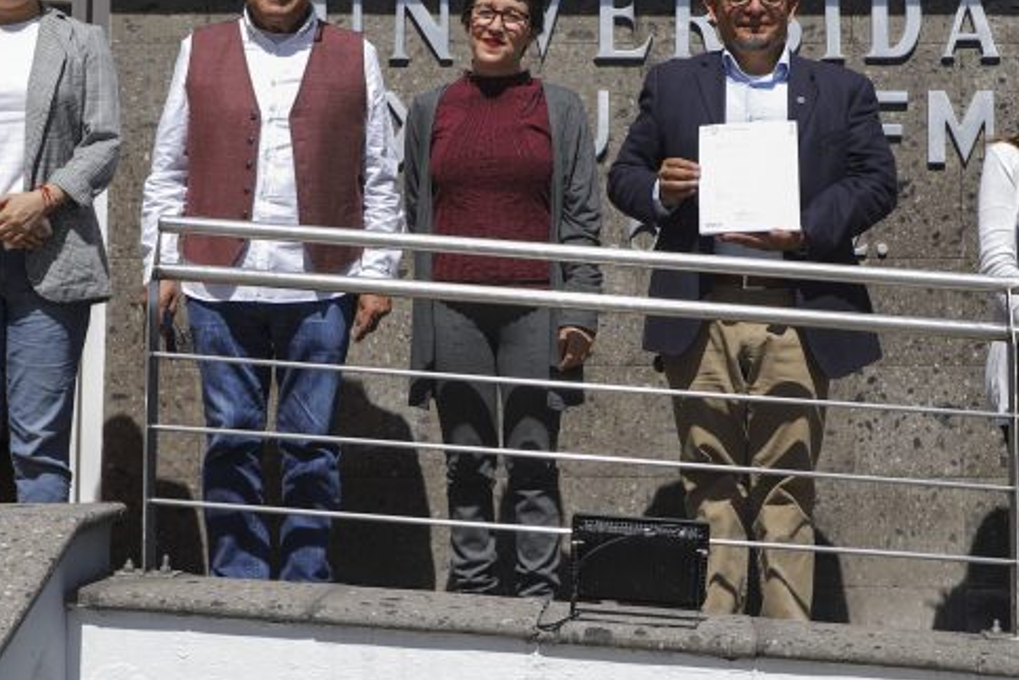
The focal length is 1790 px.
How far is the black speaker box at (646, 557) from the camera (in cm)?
414.8
